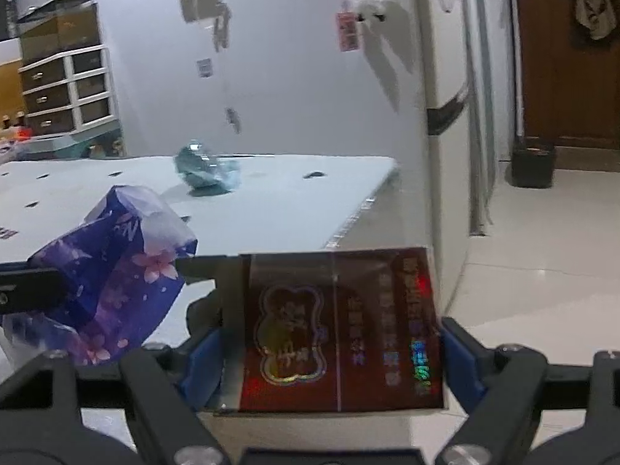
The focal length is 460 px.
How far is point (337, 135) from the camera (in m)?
1.274
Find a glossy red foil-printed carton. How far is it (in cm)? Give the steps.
Position in the image: (342, 331)
Endpoints: (245, 335), (438, 329)
Apparent size = sqrt((438 - 245)**2 + (335 - 329)**2) = 193 px
Real size ~ 5.2 cm
Distance = focal length * real size / apparent size = 460 * 5.2 / 193 = 12.4 cm
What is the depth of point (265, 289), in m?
0.125
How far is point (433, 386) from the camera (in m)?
0.109
